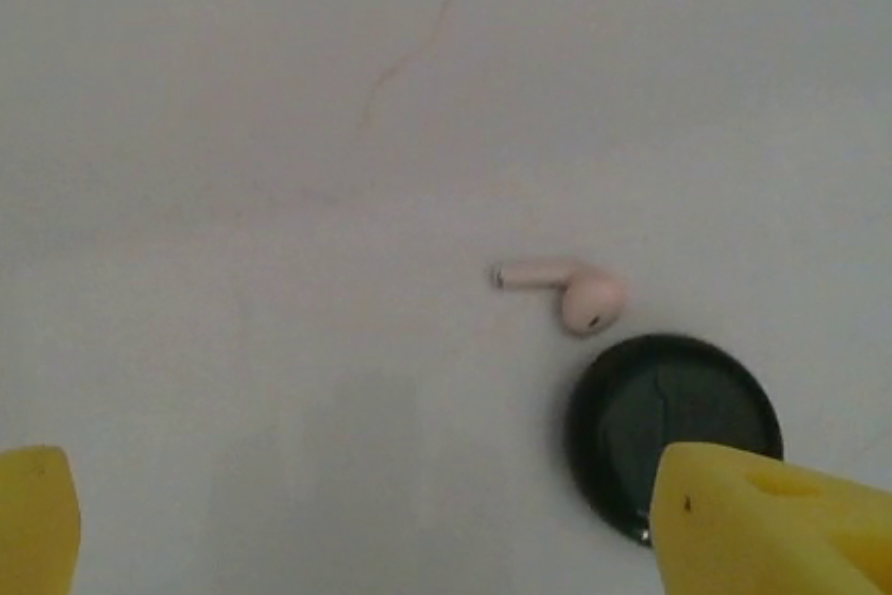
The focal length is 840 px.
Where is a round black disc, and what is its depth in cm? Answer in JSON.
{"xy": [655, 392], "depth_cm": 19.0}
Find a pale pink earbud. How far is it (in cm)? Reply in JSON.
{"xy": [593, 300], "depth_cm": 20.5}
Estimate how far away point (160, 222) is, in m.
0.22
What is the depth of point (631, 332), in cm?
21.2
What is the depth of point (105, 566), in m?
0.20
